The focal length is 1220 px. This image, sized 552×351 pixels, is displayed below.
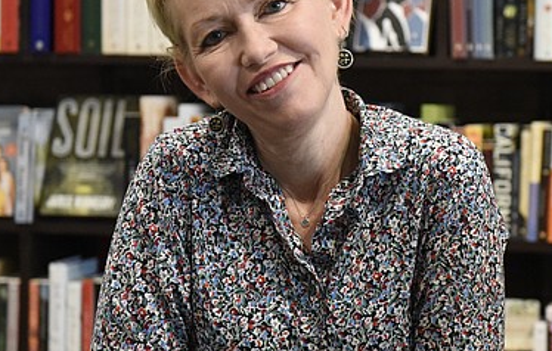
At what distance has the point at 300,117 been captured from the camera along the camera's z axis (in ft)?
4.93

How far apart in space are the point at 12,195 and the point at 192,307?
1599 millimetres

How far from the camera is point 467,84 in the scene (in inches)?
119

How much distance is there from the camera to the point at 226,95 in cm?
151

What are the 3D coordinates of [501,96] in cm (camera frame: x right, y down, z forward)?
(56, -20, 301)

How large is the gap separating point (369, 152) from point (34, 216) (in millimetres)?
1672

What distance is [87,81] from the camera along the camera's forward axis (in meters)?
3.24

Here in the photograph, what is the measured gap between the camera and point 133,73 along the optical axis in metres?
3.21

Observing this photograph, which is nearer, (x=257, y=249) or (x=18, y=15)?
(x=257, y=249)

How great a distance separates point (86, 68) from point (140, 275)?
1.78 metres

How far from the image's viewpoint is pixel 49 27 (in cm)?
300

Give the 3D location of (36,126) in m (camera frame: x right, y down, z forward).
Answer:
(-0.59, -0.12, 3.04)

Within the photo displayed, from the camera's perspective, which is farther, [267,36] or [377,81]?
[377,81]

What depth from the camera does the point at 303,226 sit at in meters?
1.59

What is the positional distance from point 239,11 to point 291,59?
0.28 ft

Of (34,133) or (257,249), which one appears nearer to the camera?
(257,249)

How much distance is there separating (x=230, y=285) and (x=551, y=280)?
164 cm

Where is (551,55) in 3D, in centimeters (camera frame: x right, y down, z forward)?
(62, -27, 270)

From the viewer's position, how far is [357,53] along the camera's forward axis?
2.84 meters

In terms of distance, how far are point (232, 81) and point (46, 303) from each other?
167cm

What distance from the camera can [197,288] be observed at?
1.54 m
